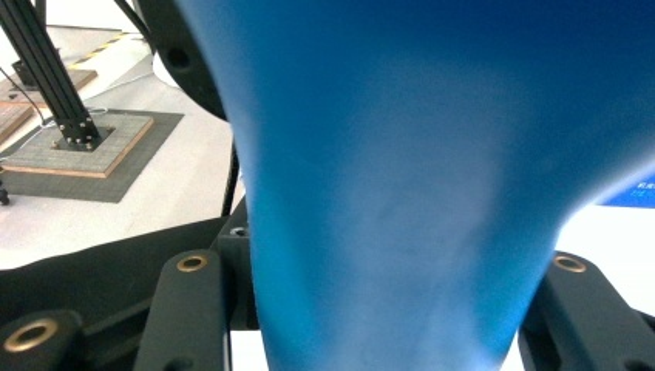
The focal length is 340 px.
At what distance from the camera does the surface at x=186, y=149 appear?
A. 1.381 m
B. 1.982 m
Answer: A.
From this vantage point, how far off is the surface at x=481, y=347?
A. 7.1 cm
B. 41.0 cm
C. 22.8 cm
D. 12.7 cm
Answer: A.
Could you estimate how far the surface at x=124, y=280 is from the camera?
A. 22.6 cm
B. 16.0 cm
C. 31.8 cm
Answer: C.
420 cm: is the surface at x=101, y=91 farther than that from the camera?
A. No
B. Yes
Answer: A.
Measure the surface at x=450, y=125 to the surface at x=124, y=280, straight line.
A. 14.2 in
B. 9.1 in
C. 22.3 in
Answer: A.
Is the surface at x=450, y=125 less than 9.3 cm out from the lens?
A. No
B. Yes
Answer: B.
